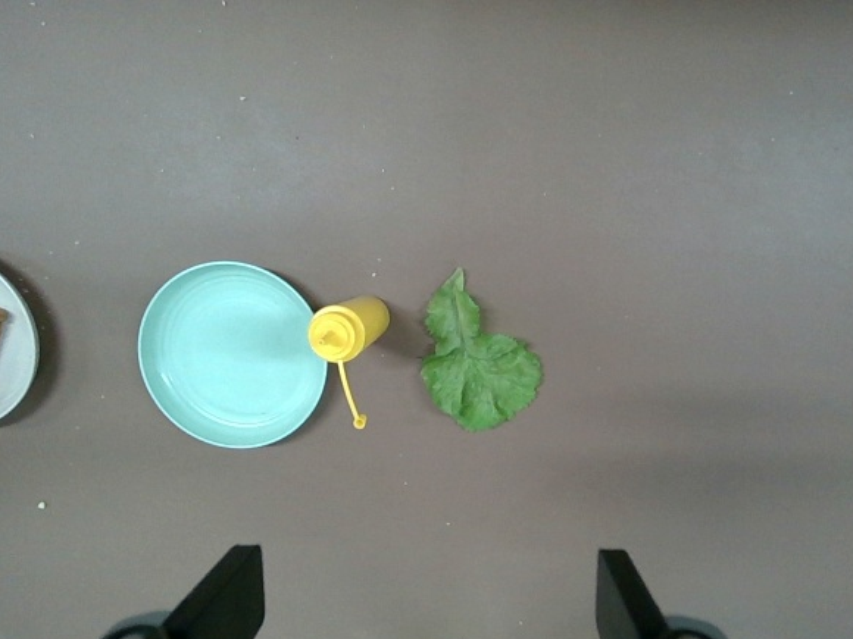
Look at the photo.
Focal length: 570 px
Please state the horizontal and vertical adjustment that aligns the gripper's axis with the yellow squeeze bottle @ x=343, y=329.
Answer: 8.9 centimeters to the left; 4.6 centimeters up
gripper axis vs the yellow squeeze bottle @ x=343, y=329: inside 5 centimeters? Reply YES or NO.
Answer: NO
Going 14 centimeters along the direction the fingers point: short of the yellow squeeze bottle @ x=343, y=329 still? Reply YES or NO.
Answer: YES
